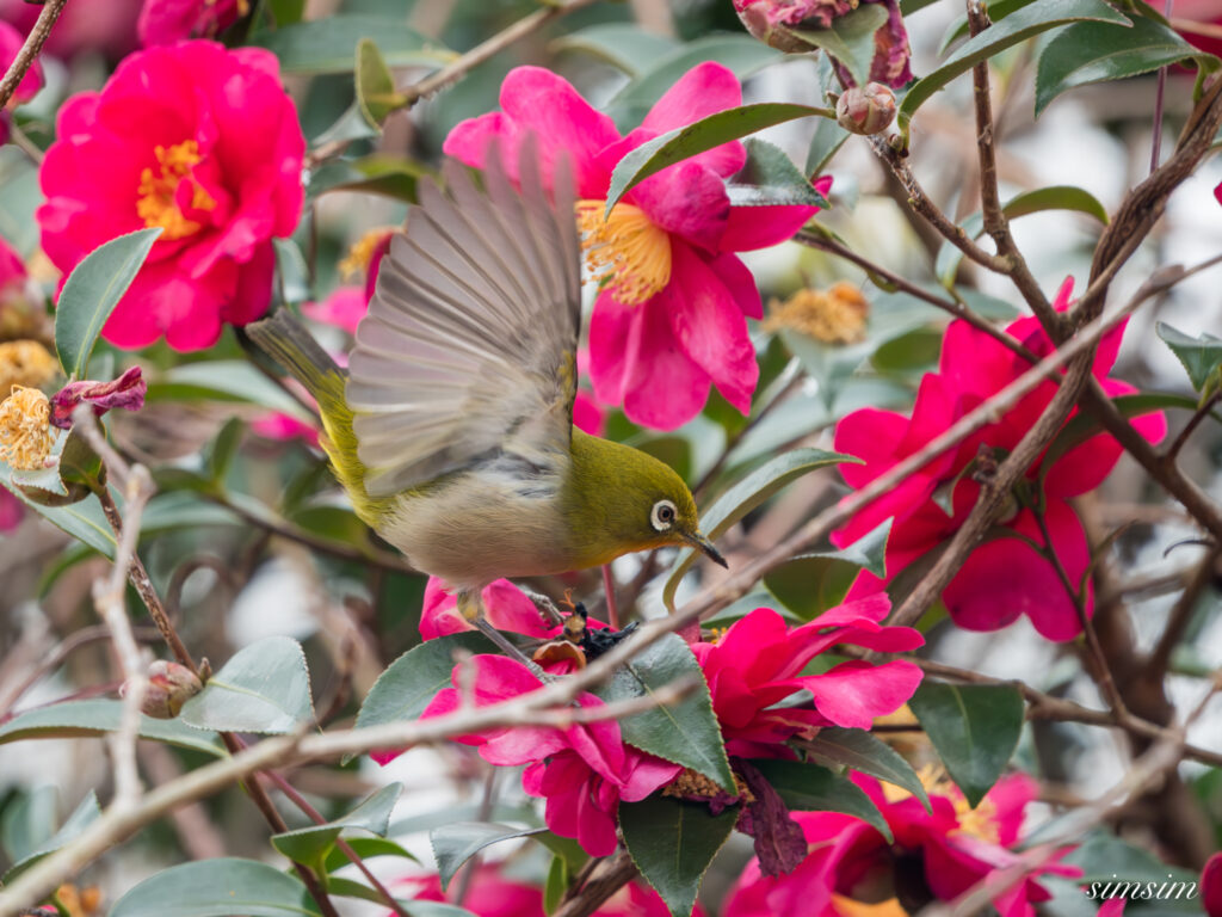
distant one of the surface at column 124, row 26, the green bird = The surface at column 124, row 26
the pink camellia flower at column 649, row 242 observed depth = 0.395 m
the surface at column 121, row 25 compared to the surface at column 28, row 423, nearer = The surface at column 28, row 423
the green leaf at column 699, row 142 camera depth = 0.352 m
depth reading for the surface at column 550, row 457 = 0.421 m
